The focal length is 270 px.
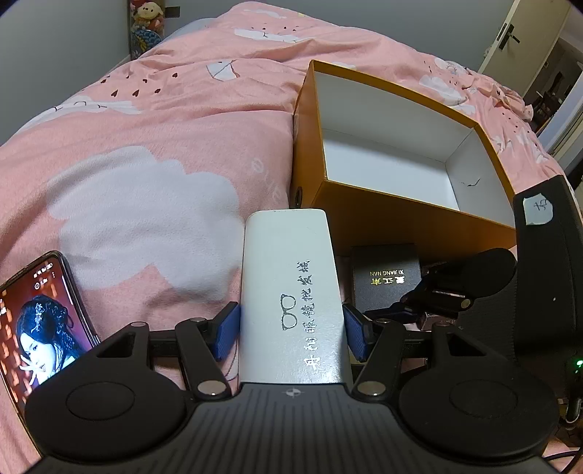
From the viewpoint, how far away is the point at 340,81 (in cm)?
31.7

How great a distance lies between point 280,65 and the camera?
45.2 centimetres

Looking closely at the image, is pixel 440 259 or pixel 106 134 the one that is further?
pixel 440 259

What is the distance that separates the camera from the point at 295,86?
0.380 meters

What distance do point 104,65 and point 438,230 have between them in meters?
2.068

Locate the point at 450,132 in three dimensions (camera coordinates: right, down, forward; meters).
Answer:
(0.267, -0.187, 0.375)

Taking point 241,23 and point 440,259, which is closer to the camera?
point 440,259

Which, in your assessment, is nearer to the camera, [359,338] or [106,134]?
[359,338]

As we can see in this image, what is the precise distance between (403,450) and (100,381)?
7.4 cm

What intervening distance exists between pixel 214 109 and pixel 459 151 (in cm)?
40.6

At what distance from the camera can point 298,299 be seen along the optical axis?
5.48 inches

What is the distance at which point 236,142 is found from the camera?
0.231 meters

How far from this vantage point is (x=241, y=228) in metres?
0.185

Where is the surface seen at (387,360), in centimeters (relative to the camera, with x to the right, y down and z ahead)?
(2.9, 3.5, 7.3)

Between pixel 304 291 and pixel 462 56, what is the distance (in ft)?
7.707

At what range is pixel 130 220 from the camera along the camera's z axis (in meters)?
0.138

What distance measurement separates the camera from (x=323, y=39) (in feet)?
1.706

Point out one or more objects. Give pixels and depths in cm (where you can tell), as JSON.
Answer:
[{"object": "orange box", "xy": [368, 226], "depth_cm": 24.6}, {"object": "pink bedspread", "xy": [145, 153], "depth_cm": 17.1}, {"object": "white glasses case", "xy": [293, 291]}]
